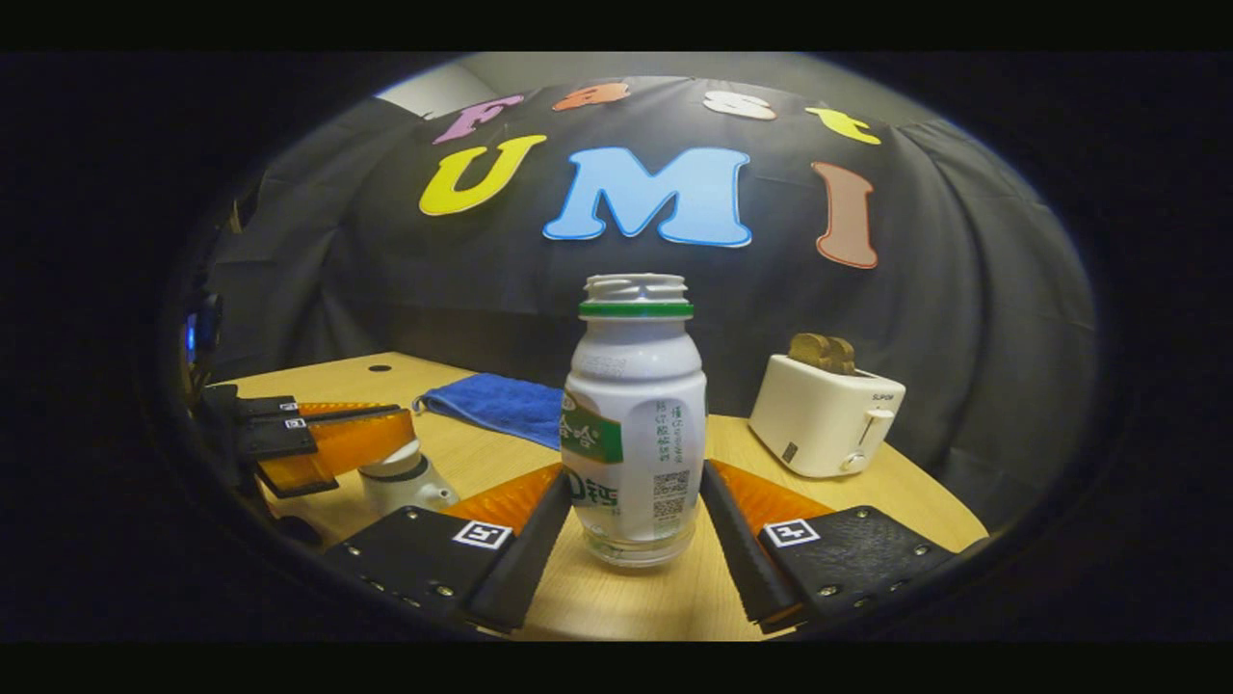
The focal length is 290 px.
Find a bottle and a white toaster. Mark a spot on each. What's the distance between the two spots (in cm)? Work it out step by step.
Bottle: at (636, 382), depth ≈ 9.5 cm
White toaster: at (824, 413), depth ≈ 25.5 cm
Offset across the image ≈ 22.7 cm
Depth offset = 25.5 − 9.5 = 16.0 cm
Total distance = √(offset across the image² + depth offset²) = √(22.7² + 16.0²) = 27.8 cm
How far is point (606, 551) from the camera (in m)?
0.121
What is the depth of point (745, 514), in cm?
8.7
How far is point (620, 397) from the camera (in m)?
0.095
